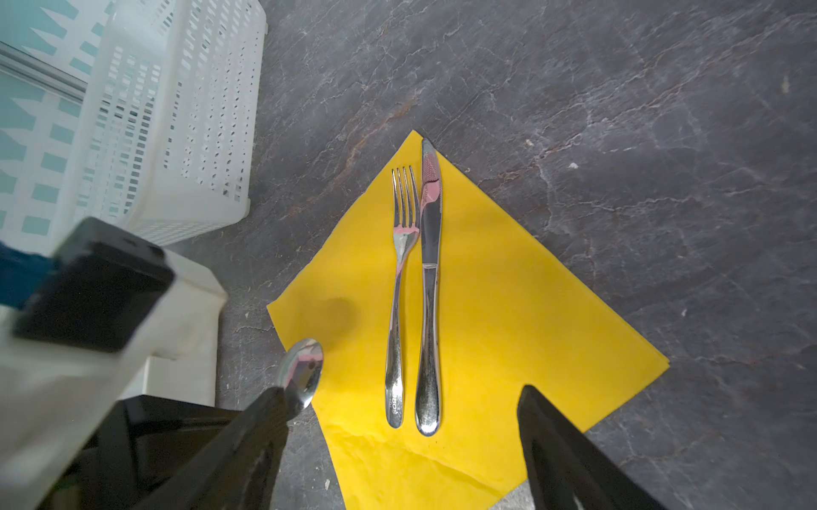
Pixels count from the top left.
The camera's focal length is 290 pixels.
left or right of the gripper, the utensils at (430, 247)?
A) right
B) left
A
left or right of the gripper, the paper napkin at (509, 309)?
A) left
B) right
B
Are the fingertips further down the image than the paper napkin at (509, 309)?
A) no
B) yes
B
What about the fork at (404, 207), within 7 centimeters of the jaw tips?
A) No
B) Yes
A
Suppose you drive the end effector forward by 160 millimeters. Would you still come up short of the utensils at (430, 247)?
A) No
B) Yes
A
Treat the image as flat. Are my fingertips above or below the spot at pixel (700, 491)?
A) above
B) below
A
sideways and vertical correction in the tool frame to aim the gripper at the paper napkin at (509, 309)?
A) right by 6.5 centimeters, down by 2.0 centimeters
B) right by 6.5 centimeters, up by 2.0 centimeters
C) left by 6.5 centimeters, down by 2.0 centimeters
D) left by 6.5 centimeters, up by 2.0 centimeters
A
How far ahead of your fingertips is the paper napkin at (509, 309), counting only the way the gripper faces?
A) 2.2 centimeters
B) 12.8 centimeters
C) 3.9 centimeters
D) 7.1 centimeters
D
